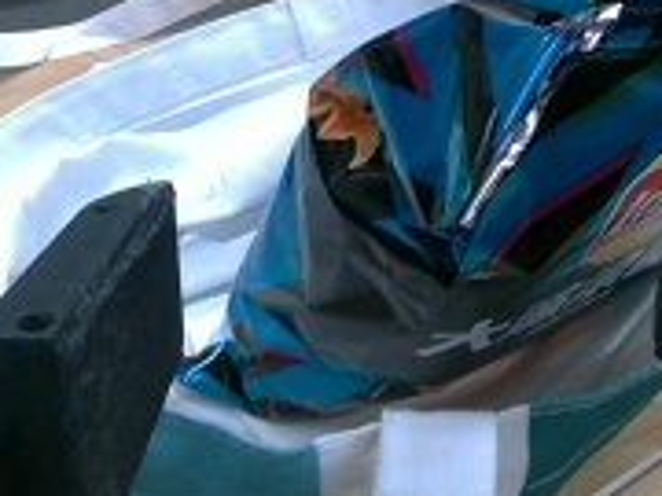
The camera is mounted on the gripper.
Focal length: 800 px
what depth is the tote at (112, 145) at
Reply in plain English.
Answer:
The distance from the camera to the tote at (112, 145) is 32.1 cm.
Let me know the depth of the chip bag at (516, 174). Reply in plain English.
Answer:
The camera is separated from the chip bag at (516, 174) by 14.6 cm.
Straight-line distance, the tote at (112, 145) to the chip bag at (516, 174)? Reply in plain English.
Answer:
The Euclidean distance from the tote at (112, 145) to the chip bag at (516, 174) measures 21.5 cm.
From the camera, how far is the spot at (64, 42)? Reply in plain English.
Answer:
The distance between the lens and the spot at (64, 42) is 46.5 cm.
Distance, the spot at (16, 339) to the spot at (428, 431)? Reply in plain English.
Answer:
The Euclidean distance from the spot at (16, 339) to the spot at (428, 431) measures 10.6 cm.
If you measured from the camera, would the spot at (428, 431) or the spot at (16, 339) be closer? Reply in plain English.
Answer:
The spot at (428, 431) and the spot at (16, 339) differ in depth, and the closer of them is the spot at (16, 339).
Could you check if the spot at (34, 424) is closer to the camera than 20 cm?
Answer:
yes
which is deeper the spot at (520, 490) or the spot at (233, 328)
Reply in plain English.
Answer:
Comparing how far the spot at (520, 490) and the spot at (233, 328) are from the camera, the farther is the spot at (233, 328).
